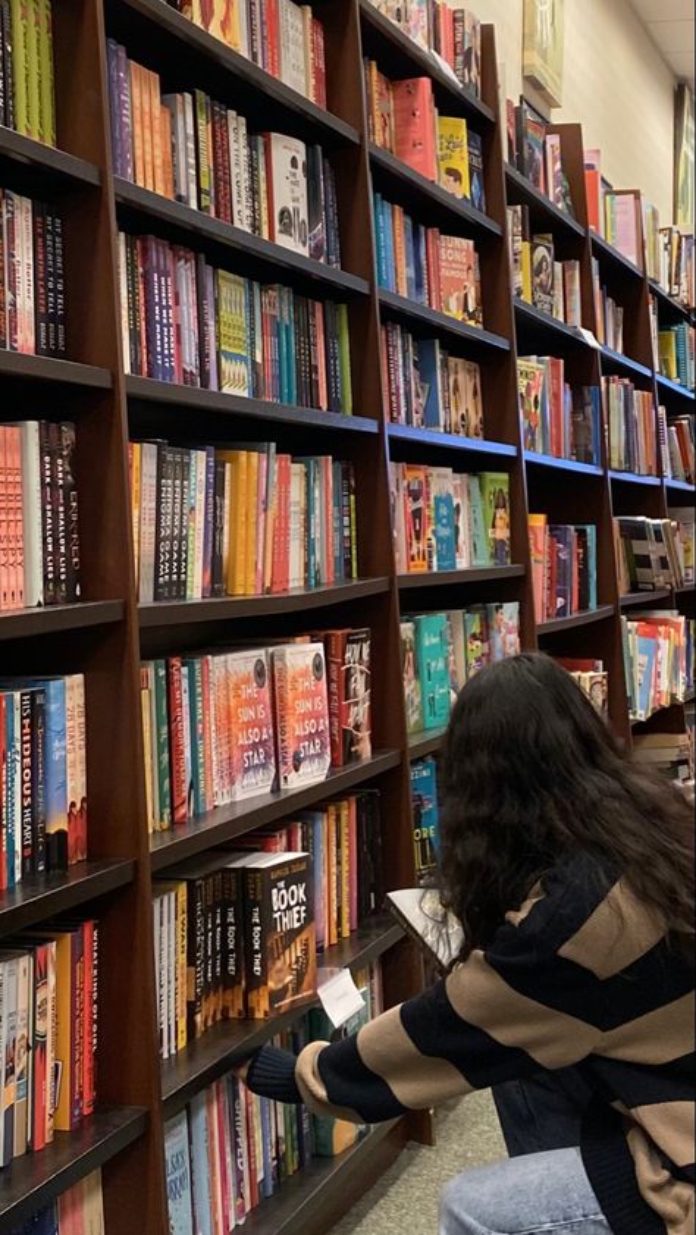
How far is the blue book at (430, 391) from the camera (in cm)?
319.7
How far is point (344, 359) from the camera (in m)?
2.732
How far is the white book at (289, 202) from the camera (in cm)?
249.6
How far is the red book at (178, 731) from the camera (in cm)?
206.6
